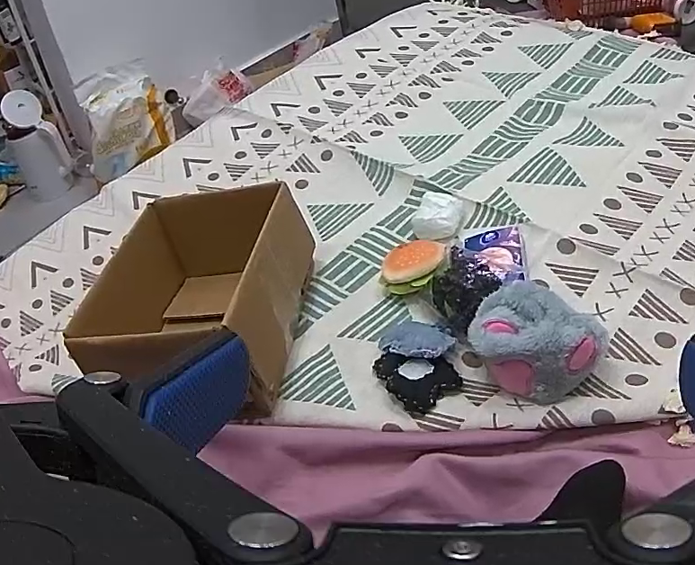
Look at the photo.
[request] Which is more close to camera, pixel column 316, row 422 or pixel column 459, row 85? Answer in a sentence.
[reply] Pixel column 316, row 422 is the nearer one.
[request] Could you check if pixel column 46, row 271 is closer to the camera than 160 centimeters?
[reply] Yes.
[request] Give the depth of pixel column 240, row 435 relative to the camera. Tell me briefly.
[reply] Looks like 50.1 centimeters.
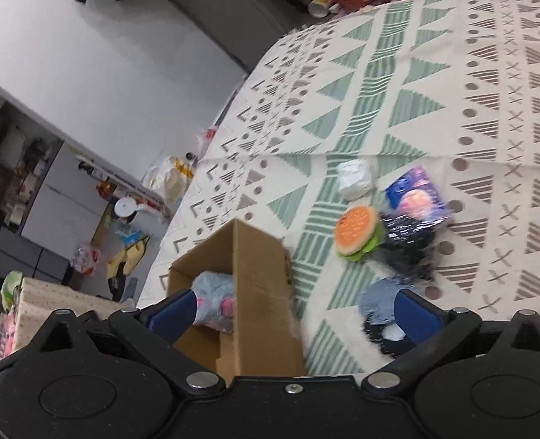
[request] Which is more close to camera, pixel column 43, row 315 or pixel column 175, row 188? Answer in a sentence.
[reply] Pixel column 43, row 315 is the nearer one.
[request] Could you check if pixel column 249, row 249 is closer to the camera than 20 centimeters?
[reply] No.
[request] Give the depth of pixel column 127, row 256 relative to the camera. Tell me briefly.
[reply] Looks like 182.5 centimeters.
